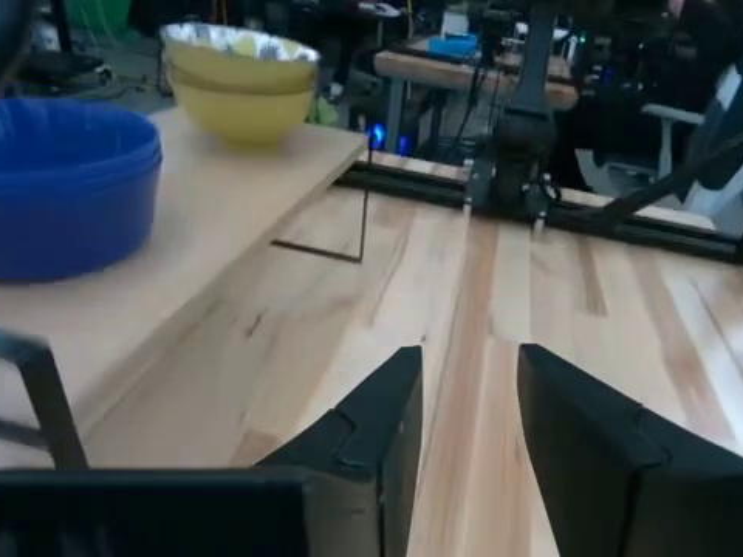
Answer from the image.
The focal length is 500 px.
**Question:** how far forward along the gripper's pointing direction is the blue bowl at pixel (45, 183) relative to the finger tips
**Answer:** 10.8 cm

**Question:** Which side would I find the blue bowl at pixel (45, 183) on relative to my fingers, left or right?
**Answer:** Left

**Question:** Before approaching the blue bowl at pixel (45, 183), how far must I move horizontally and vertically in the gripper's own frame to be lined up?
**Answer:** Left 16.8 cm; up 2.5 cm

